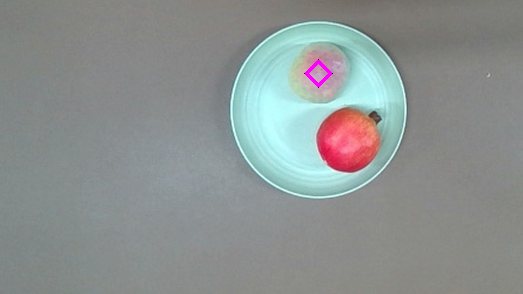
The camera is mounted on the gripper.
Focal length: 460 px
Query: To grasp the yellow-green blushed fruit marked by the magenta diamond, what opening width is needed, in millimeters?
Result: 65
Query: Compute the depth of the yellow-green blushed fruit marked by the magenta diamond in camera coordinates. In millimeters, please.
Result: 548
